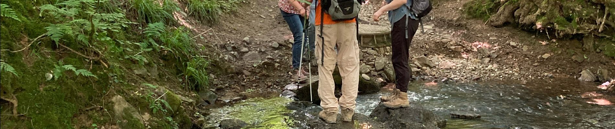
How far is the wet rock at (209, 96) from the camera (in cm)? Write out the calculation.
Edges: (199, 91), (215, 102)
True size ≈ 25.3 cm
Size in the image = √((215 − 199)² + (102 − 91)²) = 19 px
Focal length ≈ 440 px
Depth = focal length × true size / size in the image = 440 × 25.3 / 19 = 585.9 cm
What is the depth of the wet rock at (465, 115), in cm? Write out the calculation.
Edges: (449, 114), (481, 116)
True size ≈ 37.5 cm
Size in the image = √((481 − 449)² + (116 − 114)²) = 32 px
Depth = focal length × true size / size in the image = 440 × 37.5 / 32 = 515.6 cm
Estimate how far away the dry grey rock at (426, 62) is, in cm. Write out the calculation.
Edges: (415, 58), (435, 65)
True size ≈ 39.4 cm
Size in the image = √((435 − 415)² + (65 − 58)²) = 21 px
Depth = focal length × true size / size in the image = 440 × 39.4 / 21 = 825.5 cm
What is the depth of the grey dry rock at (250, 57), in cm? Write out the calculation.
Edges: (242, 57), (261, 57)
True size ≈ 31.8 cm
Size in the image = 261 − 242 = 19 px
Depth = focal length × true size / size in the image = 440 × 31.8 / 19 = 736.4 cm
